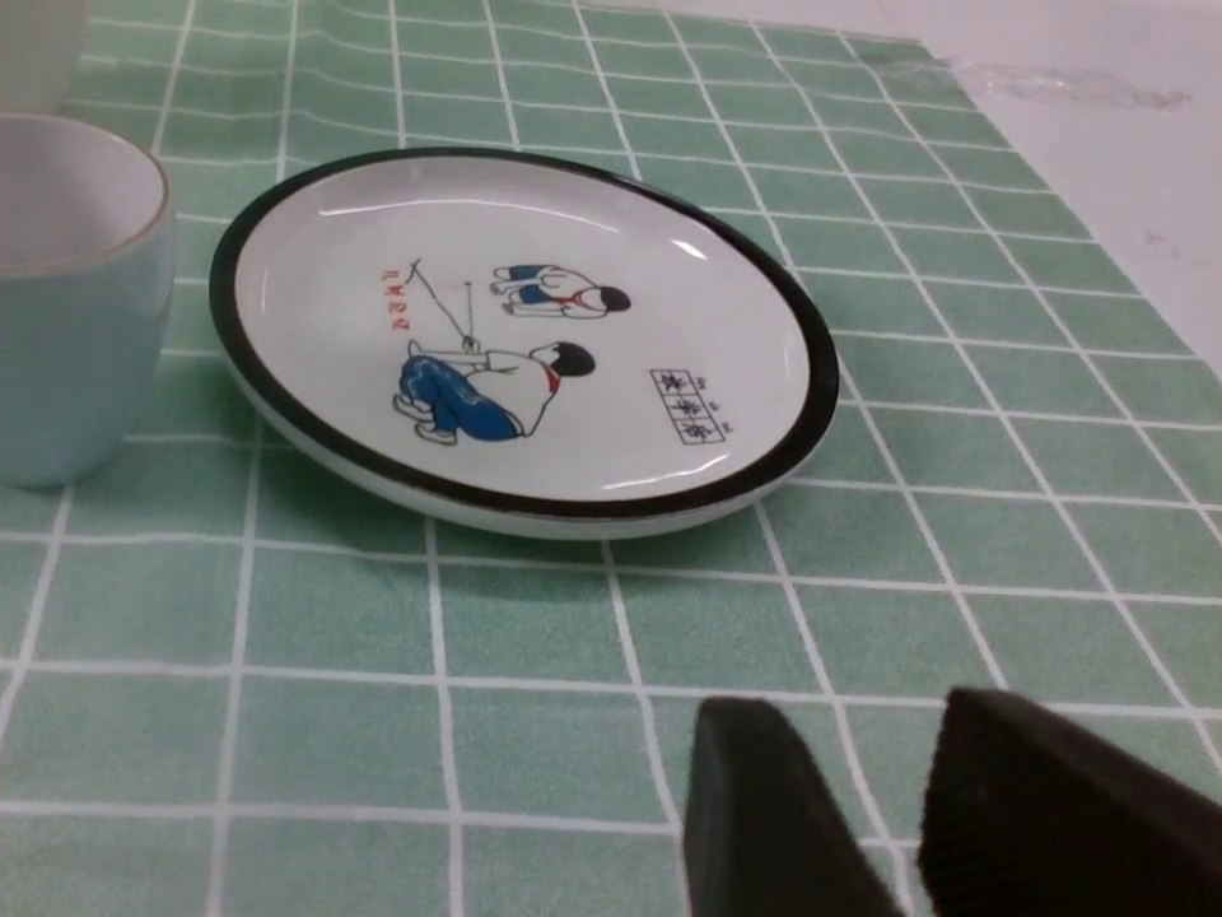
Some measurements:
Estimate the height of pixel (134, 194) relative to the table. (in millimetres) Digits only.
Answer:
66
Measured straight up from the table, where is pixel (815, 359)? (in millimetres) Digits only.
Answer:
22
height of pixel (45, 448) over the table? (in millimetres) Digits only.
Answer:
19
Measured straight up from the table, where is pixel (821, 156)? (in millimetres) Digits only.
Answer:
0
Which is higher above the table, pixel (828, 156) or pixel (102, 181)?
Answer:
pixel (102, 181)
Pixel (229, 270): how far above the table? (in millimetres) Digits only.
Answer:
24
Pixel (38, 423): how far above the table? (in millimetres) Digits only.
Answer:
29
